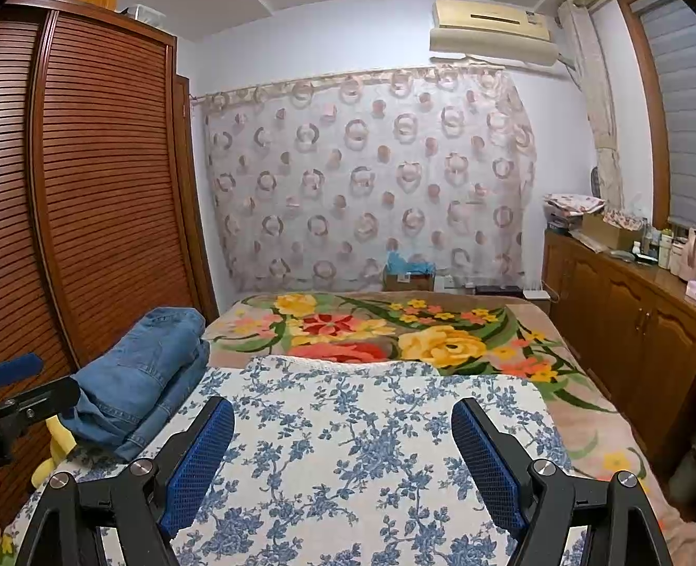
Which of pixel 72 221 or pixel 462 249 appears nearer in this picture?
pixel 72 221

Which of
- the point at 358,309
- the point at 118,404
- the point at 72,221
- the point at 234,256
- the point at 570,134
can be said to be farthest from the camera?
the point at 234,256

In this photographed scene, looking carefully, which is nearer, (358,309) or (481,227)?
(358,309)

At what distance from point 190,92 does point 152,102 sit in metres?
1.317

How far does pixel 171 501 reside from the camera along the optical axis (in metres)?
0.058

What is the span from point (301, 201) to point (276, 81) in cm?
91.6

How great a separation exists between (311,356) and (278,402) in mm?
601

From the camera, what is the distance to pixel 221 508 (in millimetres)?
246

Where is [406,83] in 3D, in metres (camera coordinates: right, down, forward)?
(0.378, -1.308, 1.839)

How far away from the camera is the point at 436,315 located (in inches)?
50.99

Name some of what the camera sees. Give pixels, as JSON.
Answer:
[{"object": "air conditioner", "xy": [494, 25]}, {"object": "slatted wooden wardrobe", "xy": [59, 195]}]

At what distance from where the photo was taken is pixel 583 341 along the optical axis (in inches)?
57.68

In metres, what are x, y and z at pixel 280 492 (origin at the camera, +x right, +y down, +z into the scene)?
(-0.066, 0.203, 0.269)

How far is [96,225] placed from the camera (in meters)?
0.846

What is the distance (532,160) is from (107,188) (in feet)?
7.473

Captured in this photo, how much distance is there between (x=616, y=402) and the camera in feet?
3.525

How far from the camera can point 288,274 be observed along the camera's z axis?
231.0 cm

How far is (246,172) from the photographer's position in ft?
7.075
